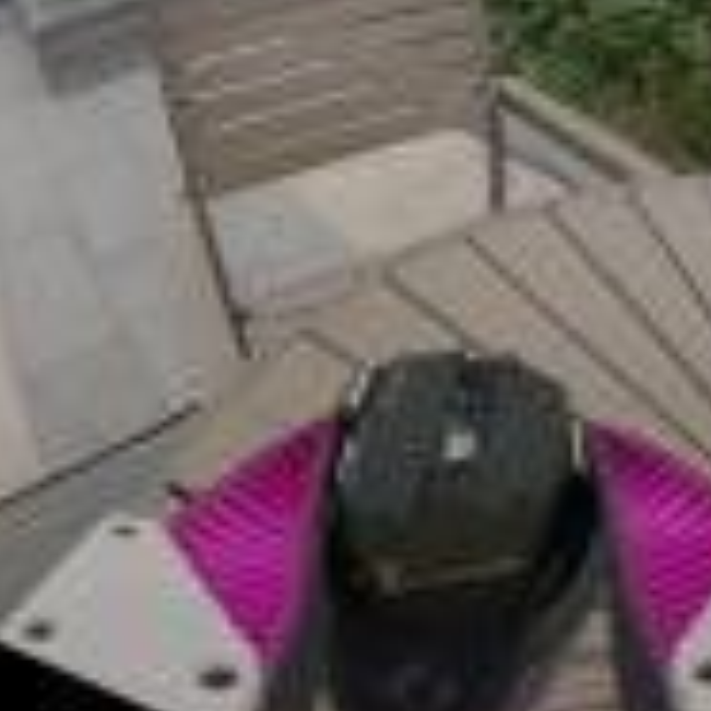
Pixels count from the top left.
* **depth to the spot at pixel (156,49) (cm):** 79.8
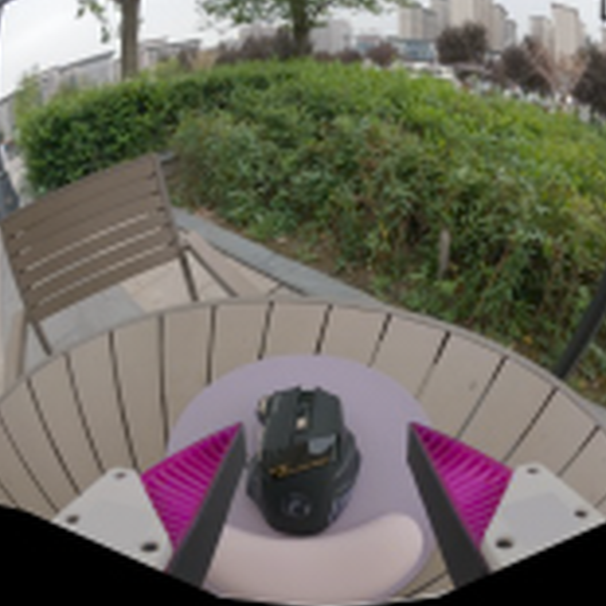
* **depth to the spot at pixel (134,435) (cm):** 28.0
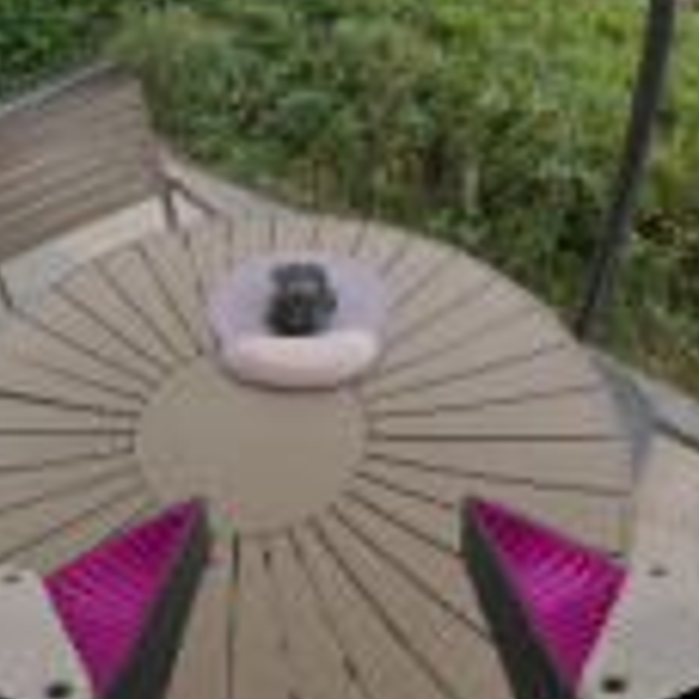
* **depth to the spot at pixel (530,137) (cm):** 163.7
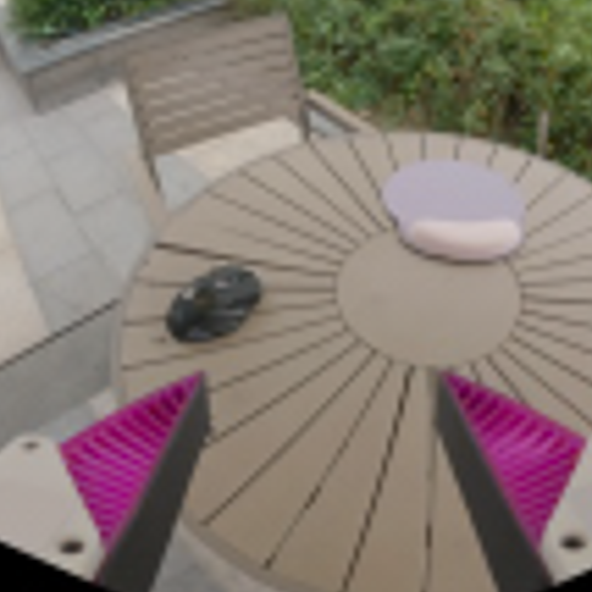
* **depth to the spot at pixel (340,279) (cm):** 64.1
